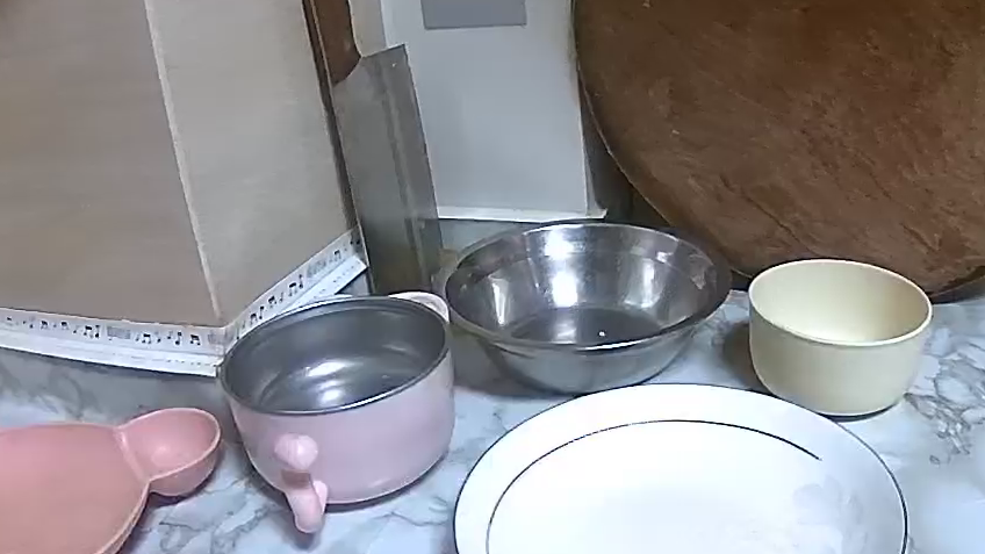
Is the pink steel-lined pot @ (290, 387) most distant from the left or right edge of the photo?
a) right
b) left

a) right

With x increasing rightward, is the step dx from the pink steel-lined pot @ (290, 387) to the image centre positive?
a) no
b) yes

b) yes

